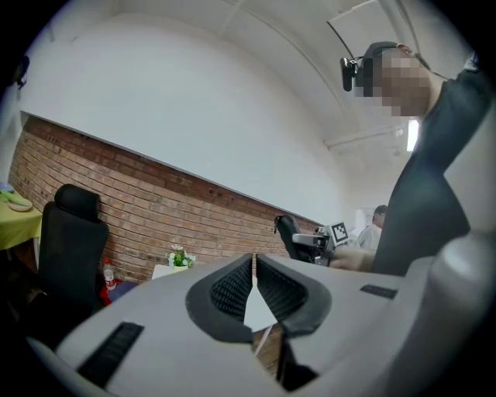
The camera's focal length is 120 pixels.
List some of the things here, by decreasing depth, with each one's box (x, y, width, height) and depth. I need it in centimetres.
- potted white flower plant: [168, 244, 28, 27], 62.8 cm
- black office chair: [274, 215, 40, 48], 32.8 cm

